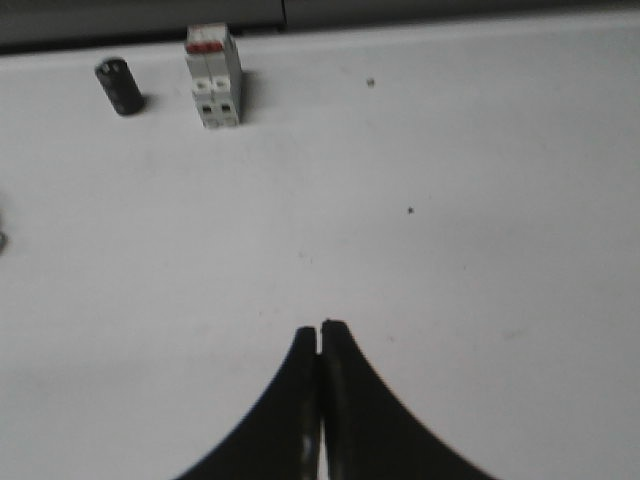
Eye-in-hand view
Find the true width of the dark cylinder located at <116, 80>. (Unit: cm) I'd estimate 2.8 centimetres.
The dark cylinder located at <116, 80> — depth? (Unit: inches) The dark cylinder located at <116, 80> sits about 18.2 inches away.
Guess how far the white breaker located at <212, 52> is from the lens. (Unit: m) Depth: 0.431 metres.
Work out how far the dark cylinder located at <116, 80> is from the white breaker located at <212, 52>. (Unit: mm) That's roughly 101 millimetres.
